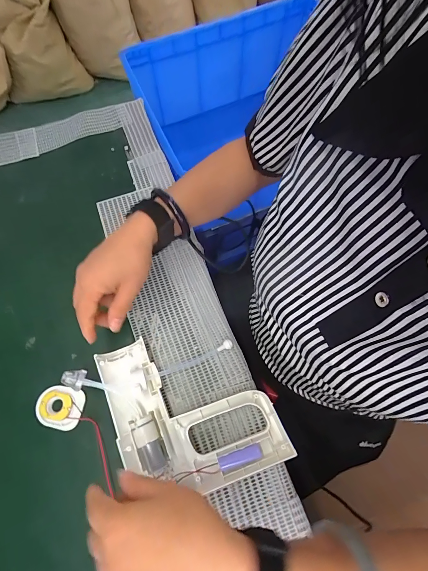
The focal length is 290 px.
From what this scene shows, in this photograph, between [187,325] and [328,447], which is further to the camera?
[328,447]

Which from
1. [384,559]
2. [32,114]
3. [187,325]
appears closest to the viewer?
[384,559]

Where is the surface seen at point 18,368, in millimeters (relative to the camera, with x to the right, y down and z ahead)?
(-264, 113, 395)

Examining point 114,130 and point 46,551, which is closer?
point 46,551

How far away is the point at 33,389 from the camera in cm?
38.8

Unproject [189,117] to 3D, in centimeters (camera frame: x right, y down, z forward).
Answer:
(-7.2, -50.1, 87.0)

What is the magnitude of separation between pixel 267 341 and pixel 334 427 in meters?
0.20

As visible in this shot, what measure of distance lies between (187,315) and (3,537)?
327mm

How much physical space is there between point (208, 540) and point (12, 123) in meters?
2.03

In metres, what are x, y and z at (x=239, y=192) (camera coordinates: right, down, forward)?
(0.035, -0.126, 0.399)

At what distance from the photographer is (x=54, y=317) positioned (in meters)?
0.42

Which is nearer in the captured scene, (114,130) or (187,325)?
(187,325)

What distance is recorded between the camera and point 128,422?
0.35 m

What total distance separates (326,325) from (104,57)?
1677 millimetres

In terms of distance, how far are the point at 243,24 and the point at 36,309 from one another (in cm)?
79.3

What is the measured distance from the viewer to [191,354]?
1.294ft

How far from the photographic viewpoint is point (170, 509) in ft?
0.67

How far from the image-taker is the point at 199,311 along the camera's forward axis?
1.377 feet

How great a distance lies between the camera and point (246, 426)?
1.193 feet

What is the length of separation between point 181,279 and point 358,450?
1.328 ft

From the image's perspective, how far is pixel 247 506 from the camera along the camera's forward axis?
0.34 metres

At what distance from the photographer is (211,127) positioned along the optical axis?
34.73 inches

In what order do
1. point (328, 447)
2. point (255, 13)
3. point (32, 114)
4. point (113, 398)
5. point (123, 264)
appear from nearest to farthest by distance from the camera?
point (123, 264)
point (113, 398)
point (328, 447)
point (255, 13)
point (32, 114)
